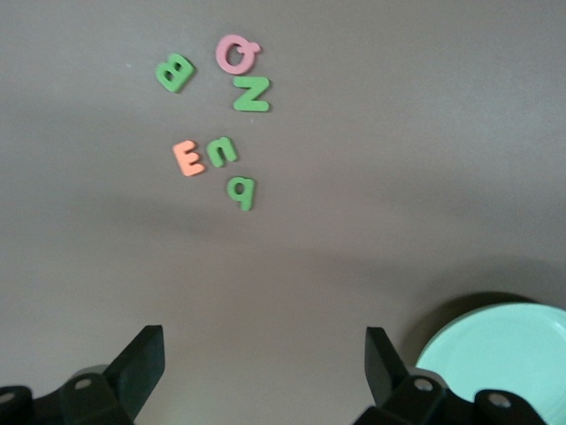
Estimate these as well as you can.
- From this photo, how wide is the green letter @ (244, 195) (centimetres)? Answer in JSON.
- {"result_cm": 2.7}
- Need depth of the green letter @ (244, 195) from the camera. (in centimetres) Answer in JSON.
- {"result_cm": 34.0}
